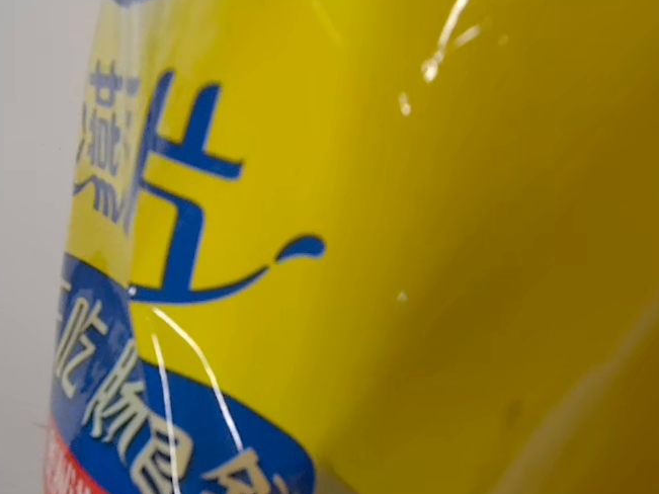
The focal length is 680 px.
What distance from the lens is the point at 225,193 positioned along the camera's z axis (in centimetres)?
8.9

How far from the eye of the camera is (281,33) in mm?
86

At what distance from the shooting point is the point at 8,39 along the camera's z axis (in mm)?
276

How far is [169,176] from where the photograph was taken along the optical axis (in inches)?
3.73

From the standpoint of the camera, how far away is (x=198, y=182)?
9.1cm

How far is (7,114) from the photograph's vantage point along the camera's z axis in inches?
11.17

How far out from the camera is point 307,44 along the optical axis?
0.276 ft

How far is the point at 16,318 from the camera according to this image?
308 millimetres
